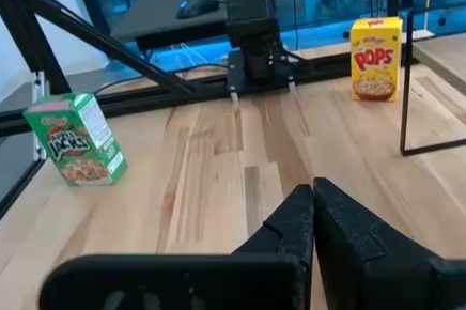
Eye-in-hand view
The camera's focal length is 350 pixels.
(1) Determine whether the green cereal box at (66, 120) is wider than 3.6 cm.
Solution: yes
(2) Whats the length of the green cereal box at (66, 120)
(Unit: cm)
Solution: Maybe 13.1 cm.
